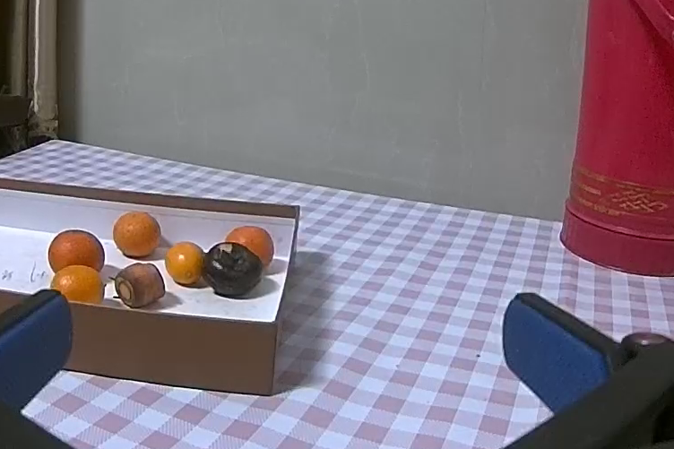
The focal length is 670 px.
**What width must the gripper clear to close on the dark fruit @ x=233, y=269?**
41 mm

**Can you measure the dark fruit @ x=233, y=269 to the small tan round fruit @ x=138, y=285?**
70 mm

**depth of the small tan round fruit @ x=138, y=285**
433 mm

